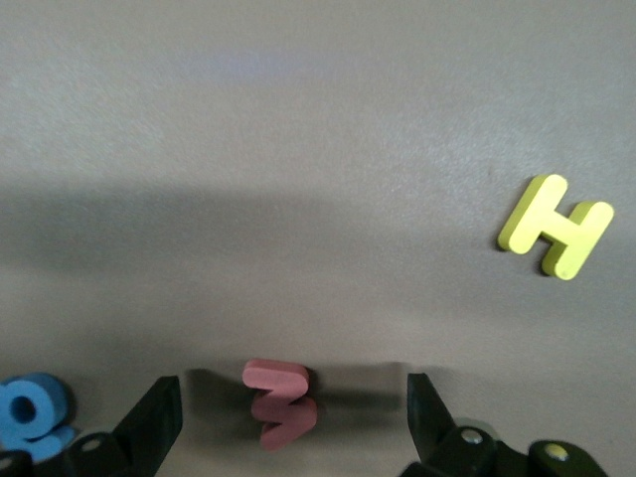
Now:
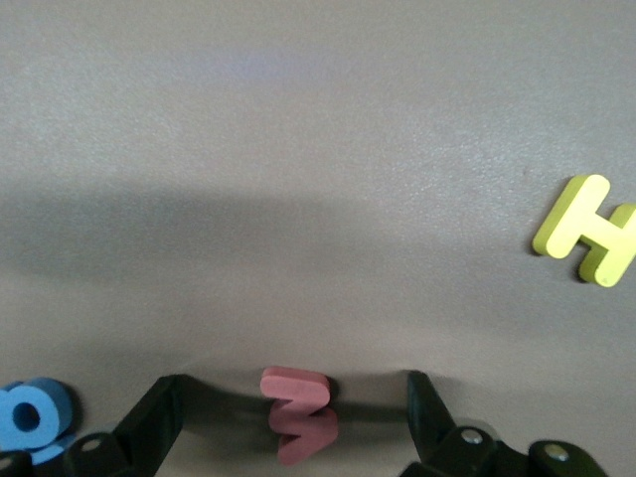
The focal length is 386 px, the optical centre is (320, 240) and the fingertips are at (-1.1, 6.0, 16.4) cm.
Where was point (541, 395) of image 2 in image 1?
[507, 381]
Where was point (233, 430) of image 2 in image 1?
[218, 417]
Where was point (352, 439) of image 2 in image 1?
[330, 425]
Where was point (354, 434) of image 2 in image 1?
[332, 421]
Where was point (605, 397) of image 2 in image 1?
[567, 382]
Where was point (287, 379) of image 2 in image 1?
[268, 370]
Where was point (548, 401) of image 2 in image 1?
[514, 388]
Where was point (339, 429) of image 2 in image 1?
[317, 416]
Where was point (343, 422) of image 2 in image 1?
[321, 410]
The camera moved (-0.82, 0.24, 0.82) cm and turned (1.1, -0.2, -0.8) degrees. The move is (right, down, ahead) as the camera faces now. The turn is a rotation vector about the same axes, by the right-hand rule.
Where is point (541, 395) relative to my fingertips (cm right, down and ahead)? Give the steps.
Same point in image 1: (507, 381)
Lens distortion: small
With the camera's turn undone = (507, 381) rotated by (-1.1, 0.2, 0.8) degrees = (508, 392)
Disparity in x = 508 - 541 = -33 px
Pixels from centre = 508 - 320 = 188 px
Depth = (focal length * move right - pixels from centre * move ahead) / disparity = (386 * (-0.82) - 188 * 0.82) / (-33) = (-316.52 - 154.16) / (-33) = -470.68 / (-33) = 14.3 cm
Right of the camera = (x - centre x) * depth / focal length = (541 - 320) * 14.3 / 386 = 8.2 cm
Down from the camera = (y - centre y) * depth / focal length = (395 - 240) * 14.3 / 386 = 5.7 cm
From the fingertips = (right, down, depth) - fingertips = (8.2, 5.7, 14.3) - (-1.1, 6.0, 16.4) = (9.3, -0.3, -2.1) cm
Is that point where the fingertips would close? no
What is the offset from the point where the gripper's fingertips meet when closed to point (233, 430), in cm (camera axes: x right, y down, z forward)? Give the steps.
Same point in image 1: (218, 417)
Lens distortion: small
With the camera's turn undone = (218, 417) rotated by (-1.1, 0.2, 0.8) degrees = (216, 424)
Disparity in x = 216 - 233 = -17 px
Pixels from centre = 216 - 320 = -104 px
Depth = (focal length * move right - pixels from centre * move ahead) / disparity = (386 * (-0.82) - (-104) * 0.82) / (-17) = (-316.52 - (-85.28)) / (-17) = -231.24 / (-17) = 13.6 cm
Right of the camera = (x - centre x) * depth / focal length = (233 - 320) * 13.6 / 386 = -3.1 cm
Down from the camera = (y - centre y) * depth / focal length = (430 - 240) * 13.6 / 386 = 6.7 cm
From the fingertips = (right, down, depth) - fingertips = (-3.1, 6.7, 13.6) - (-1.1, 6.0, 16.4) = (-2.0, 0.7, -2.8) cm
Is that point where the fingertips would close? maybe
